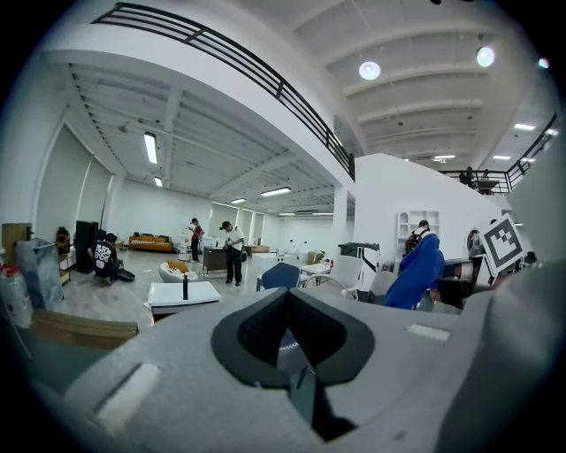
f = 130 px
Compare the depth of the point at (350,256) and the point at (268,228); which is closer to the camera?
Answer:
point at (350,256)
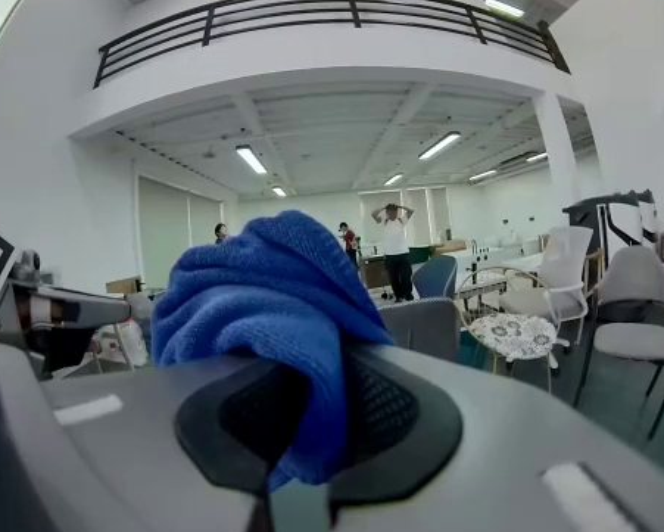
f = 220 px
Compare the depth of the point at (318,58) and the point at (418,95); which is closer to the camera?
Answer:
point at (318,58)
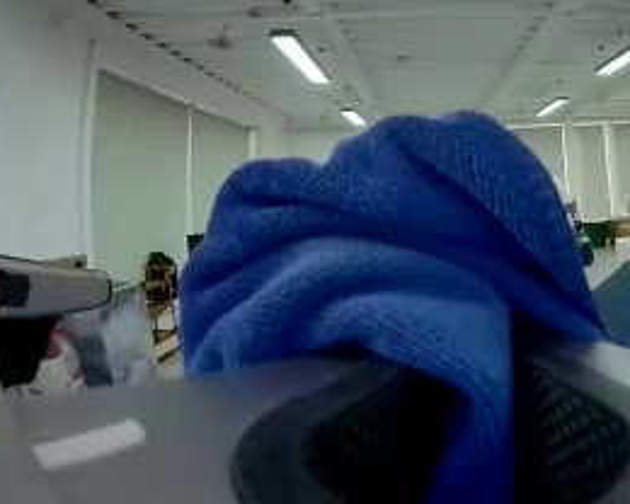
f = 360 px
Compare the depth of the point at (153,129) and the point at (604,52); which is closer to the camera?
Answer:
point at (604,52)
